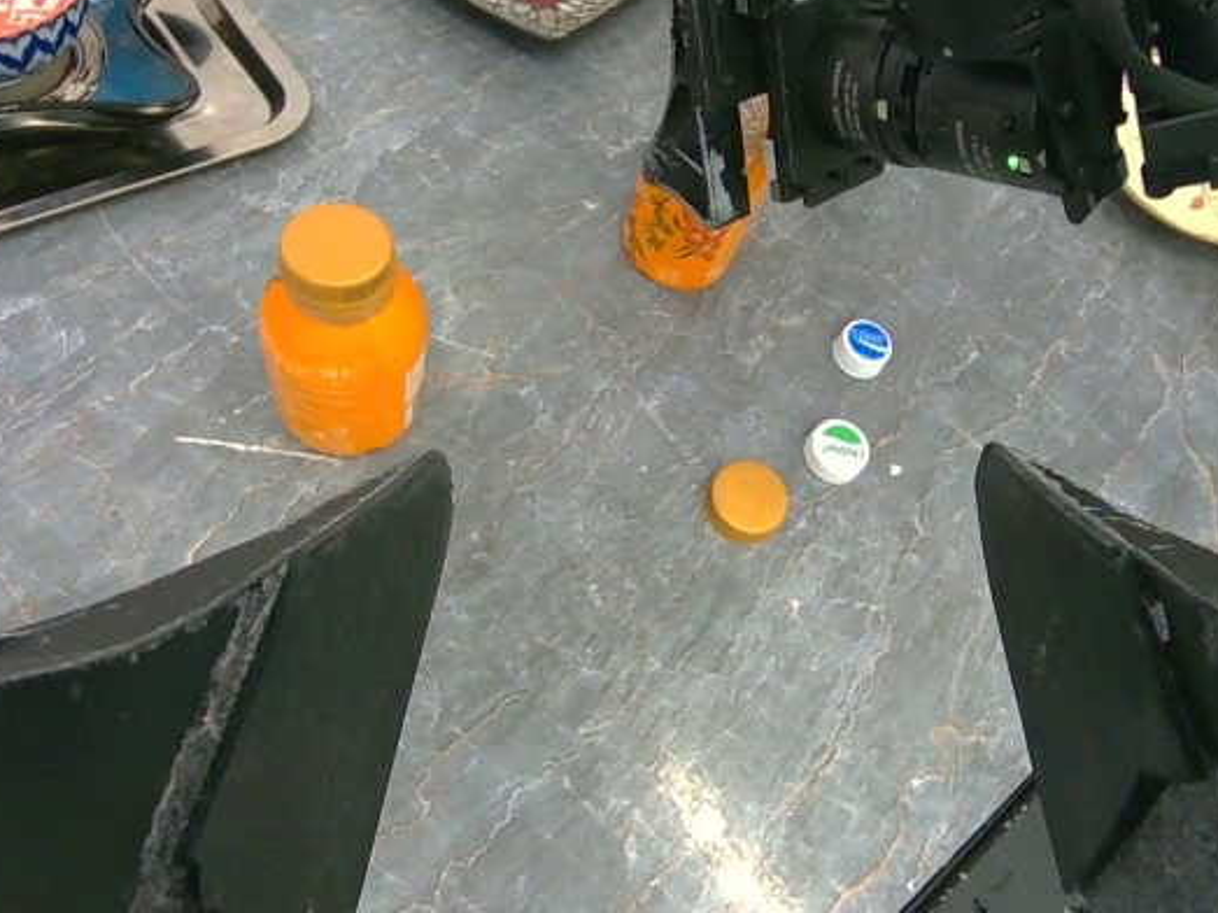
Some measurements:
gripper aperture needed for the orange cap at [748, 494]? approximately 39 millimeters
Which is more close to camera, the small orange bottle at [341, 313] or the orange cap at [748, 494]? the small orange bottle
